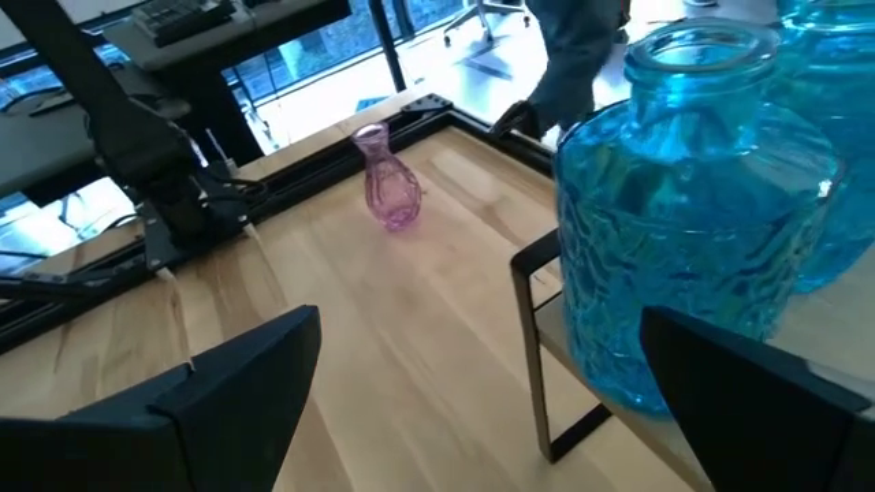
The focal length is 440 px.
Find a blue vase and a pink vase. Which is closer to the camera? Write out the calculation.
Blue vase: at (697, 171), depth ≈ 9.8 cm
Pink vase: at (393, 192), depth ≈ 46.2 cm
Depths: 9.8 < 46.2
Answer: blue vase
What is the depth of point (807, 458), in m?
0.066
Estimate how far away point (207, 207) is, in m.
0.543
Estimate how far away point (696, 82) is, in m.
0.090
